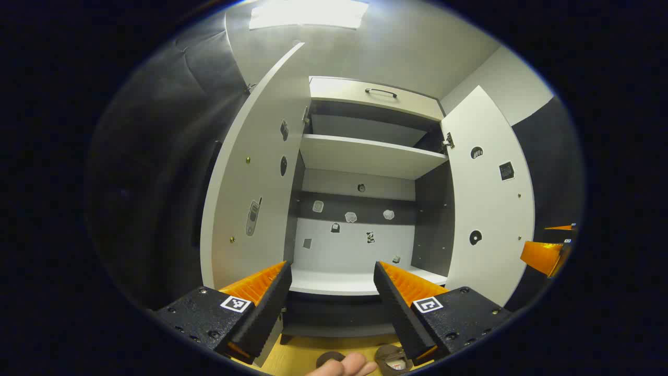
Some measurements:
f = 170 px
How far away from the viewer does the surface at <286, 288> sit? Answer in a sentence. Measured from the camera, the surface at <286, 288> is 4.9 inches away.
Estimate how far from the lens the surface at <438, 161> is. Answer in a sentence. From the viewpoint of this photo, the surface at <438, 161> is 18.6 inches away.
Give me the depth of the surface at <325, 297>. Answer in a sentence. In this image, the depth of the surface at <325, 297> is roughly 21.0 inches.
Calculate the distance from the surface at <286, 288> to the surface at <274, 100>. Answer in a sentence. Measured point to point, the surface at <286, 288> and the surface at <274, 100> are 10.4 inches apart.
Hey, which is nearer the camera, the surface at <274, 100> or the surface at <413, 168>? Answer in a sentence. The surface at <274, 100> and the surface at <413, 168> differ in depth, and the closer of them is the surface at <274, 100>.
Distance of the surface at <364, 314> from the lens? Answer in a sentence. The camera's distance to the surface at <364, 314> comes out to 16.9 inches.
